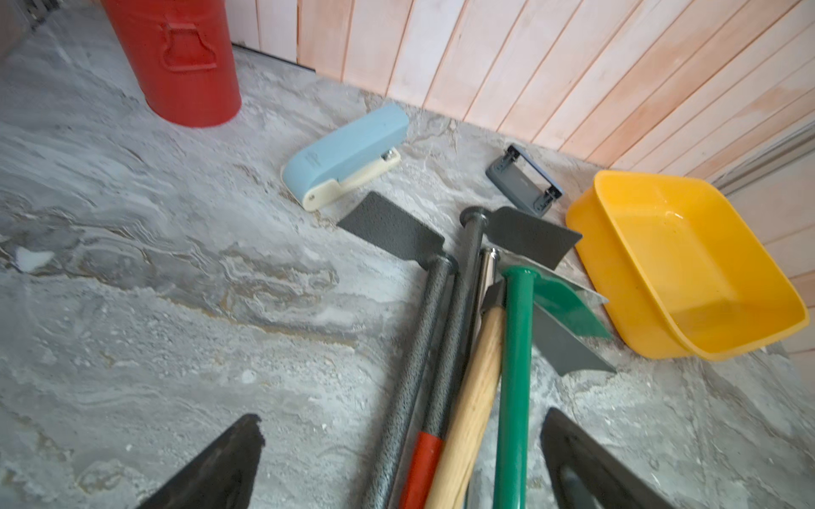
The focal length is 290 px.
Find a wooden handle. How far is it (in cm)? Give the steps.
Location: (471, 418)
Opposite edges: (456, 406), (489, 416)
Span in the image = sqrt((489 - 456)**2 + (416 - 406)**2) = 34 px
Real span ~ 2.6 cm
Depth = focal length * real span / span in the image = 290 * 2.6 / 34 = 22.2 cm
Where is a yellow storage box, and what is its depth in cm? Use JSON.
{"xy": [700, 294], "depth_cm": 45.8}
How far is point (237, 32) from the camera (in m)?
0.365
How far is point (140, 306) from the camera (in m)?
0.222
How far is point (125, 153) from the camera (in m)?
0.271
